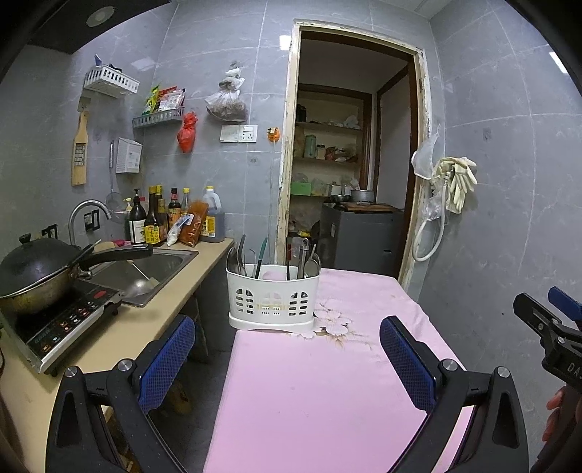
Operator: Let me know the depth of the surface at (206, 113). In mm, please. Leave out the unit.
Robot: 863
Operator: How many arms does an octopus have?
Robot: Eight
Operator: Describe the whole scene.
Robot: Black and blue gripper parts reach in from the bottom and right edges of a grey-tiled kitchen. On the left, a counter holds a covered pan on a cooktop, a sink and a row of bottles, with small racks on the wall above. A table with a pink cover and a white utensil basket stands in front of a doorway that leads to a room with shelves.
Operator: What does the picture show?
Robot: A kitchen with a pink-covered table in the middle, a white basket of utensils on it, and a counter with a sink and cooktop on the left.
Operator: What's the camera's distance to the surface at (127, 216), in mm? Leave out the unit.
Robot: 828
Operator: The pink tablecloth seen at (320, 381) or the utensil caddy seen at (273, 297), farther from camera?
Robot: utensil caddy
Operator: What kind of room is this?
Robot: A kitchen
